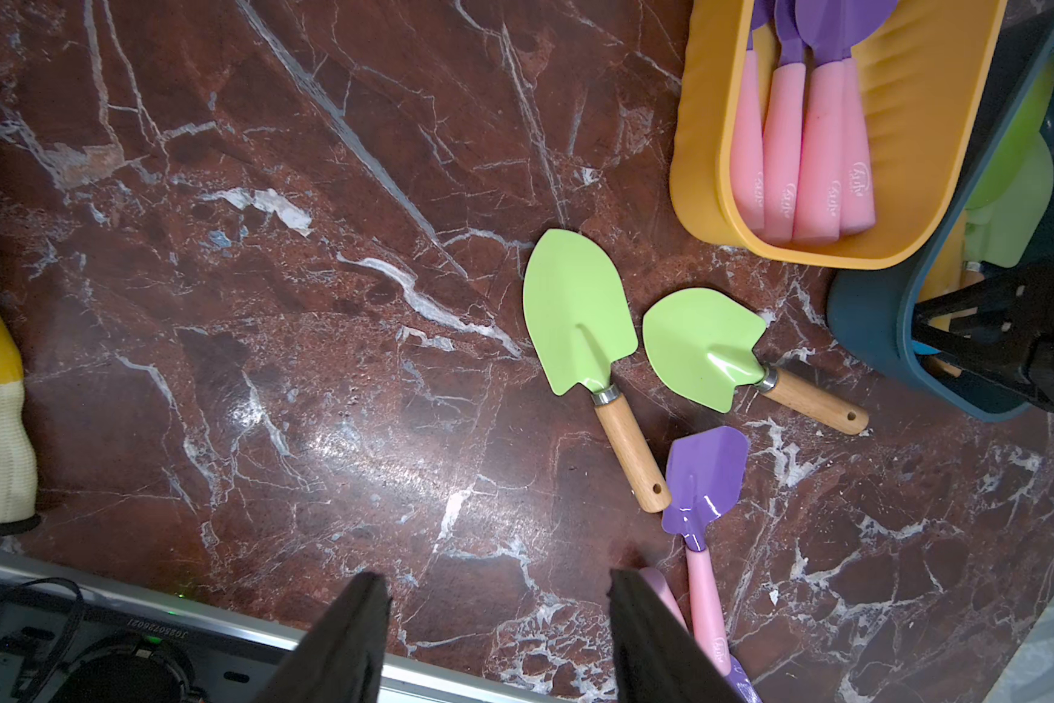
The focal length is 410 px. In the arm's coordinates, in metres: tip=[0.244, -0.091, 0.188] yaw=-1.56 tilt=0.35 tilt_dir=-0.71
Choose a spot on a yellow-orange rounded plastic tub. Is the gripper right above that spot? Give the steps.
Yellow-orange rounded plastic tub: pixel (924, 62)
Where the gripper would land: (431, 385)
Gap right in the image ≈ 0.305 m
Gap up in the image ≈ 0.186 m
Image right, in the arm's axes = (cos(yaw), sin(yaw)) = (cos(-1.56), sin(-1.56)) = (0.011, -1.000)
Image up, in the arm's axes = (-sin(yaw), cos(yaw)) = (1.000, 0.011)
Move = gap right × image right + gap up × image up = 0.305 × (0.011, -1.000) + 0.186 × (1.000, 0.011) = (0.189, -0.303) m
Target = tip + move = (0.244, -0.091) + (0.189, -0.303) = (0.433, -0.394) m
Distance to move = √(0.189² + (-0.303)²) = 0.357 m
Lined up (within 0.02 m)? 0.357 ≥ 0.02, so no
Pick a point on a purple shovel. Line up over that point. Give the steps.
Purple shovel: pixel (706, 458)
Where the gripper would land: (431, 385)
Gap right in the image ≈ 0.200 m
Gap up in the image ≈ -0.060 m
Image right, in the arm's axes = (cos(yaw), sin(yaw)) = (cos(-1.56), sin(-1.56)) = (0.011, -1.000)
Image up, in the arm's axes = (-sin(yaw), cos(yaw)) = (1.000, 0.011)
Move = gap right × image right + gap up × image up = 0.200 × (0.011, -1.000) + (-0.060) × (1.000, 0.011) = (-0.058, -0.201) m
Target = tip + move = (0.244, -0.091) + (-0.058, -0.201) = (0.186, -0.292) m
Distance to move = √((-0.058)² + (-0.201)²) = 0.209 m
Lined up to begin with (within 0.02 m)? 0.209 ≥ 0.02, so no
